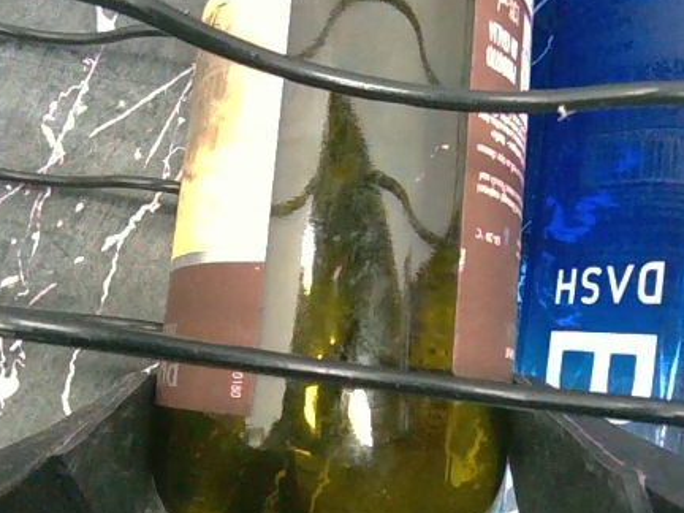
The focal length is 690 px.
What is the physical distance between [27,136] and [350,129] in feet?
0.385

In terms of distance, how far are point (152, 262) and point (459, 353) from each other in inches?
4.17

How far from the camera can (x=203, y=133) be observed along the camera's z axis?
0.131 meters

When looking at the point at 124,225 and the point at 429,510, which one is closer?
the point at 429,510

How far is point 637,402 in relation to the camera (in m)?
0.084

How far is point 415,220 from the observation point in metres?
0.121

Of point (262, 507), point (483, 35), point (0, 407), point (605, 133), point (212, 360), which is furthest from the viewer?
point (0, 407)

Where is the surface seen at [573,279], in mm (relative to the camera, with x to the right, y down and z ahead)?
(53, 5, 157)

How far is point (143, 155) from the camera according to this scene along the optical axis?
0.199 meters

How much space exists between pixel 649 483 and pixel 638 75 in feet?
0.324

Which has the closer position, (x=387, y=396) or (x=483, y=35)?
(x=387, y=396)

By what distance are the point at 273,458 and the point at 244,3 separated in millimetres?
83

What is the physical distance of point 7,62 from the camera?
0.648 feet

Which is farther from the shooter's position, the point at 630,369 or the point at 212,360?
the point at 630,369

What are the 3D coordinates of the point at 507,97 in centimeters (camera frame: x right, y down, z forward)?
(2.3, -2.2, 9.8)

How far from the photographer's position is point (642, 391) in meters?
0.135

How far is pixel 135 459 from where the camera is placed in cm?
12.4

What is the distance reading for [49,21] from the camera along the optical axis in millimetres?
200

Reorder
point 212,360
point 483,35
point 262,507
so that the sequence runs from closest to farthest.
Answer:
point 212,360
point 262,507
point 483,35

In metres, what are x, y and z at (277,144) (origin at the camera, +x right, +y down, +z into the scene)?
(-0.011, -0.019, 0.122)

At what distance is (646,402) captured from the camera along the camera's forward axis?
8.4cm

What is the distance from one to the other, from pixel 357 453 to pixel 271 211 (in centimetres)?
4.3

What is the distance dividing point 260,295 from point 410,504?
0.043m
